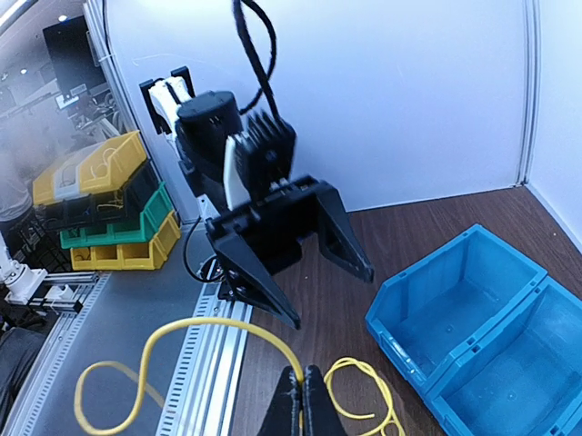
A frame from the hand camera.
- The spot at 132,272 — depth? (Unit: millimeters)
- The spot at 132,272 has a depth from the camera of 742 mm.
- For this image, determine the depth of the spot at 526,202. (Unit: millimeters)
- The spot at 526,202 has a depth from the camera of 622 mm.
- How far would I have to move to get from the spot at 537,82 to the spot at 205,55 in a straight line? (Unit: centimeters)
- The spot at 537,82 and the spot at 205,55 sit about 79.8 cm from each other.
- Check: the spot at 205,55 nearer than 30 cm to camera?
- no
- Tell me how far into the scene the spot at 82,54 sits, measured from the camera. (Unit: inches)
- The spot at 82,54 lies at roughly 25.2 in from the camera.
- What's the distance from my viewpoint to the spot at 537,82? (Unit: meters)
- The spot at 537,82 lies at roughly 0.542 m from the camera.
